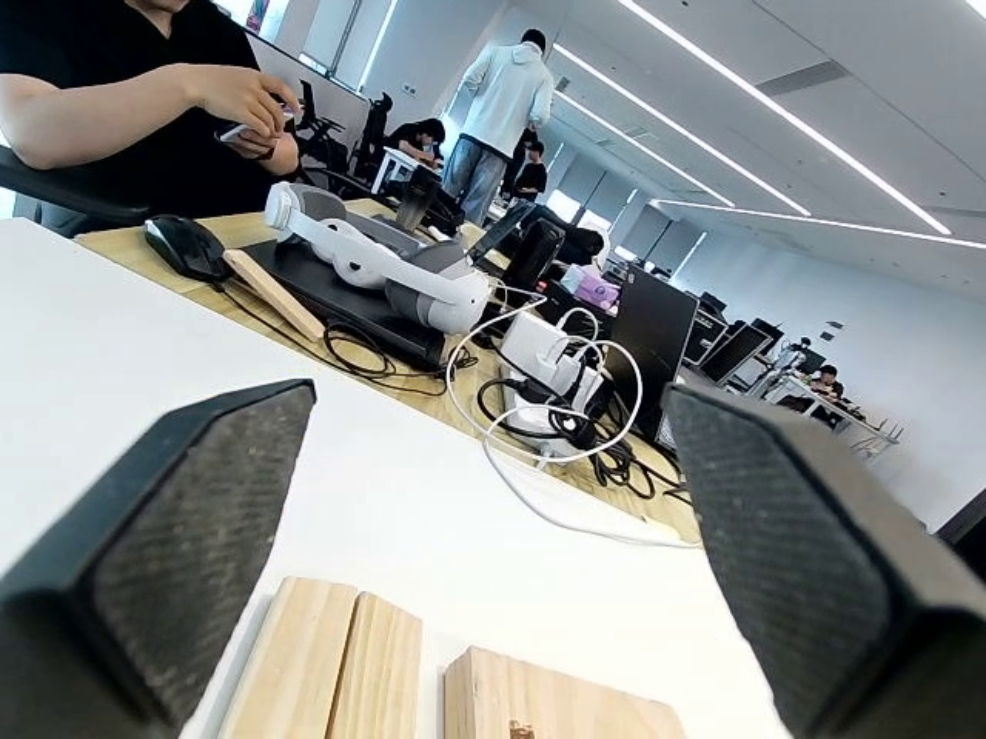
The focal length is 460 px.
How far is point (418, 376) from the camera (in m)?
0.524
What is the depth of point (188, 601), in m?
0.060
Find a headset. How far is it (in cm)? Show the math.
Position in the image: (433, 285)
Edges: (265, 215), (486, 302)
Span in the image = sqrt((486 - 265)^2 + (302 - 215)^2) = 238 px
Real span: about 27.2 cm
Distance from the camera = focal length * real span / span in the image = 460 * 27.2 / 238 = 52.6 cm
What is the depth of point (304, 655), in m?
0.192
